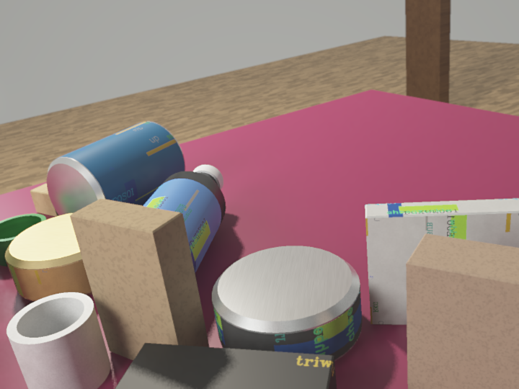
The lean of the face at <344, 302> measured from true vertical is 46°.
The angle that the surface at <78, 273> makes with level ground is 90°.
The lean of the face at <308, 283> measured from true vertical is 90°.
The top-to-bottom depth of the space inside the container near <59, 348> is 0.03 m.
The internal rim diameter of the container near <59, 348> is 0.04 m.
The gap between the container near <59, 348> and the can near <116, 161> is 0.14 m.
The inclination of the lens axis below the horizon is 23°.
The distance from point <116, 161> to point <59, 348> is 0.21 m.
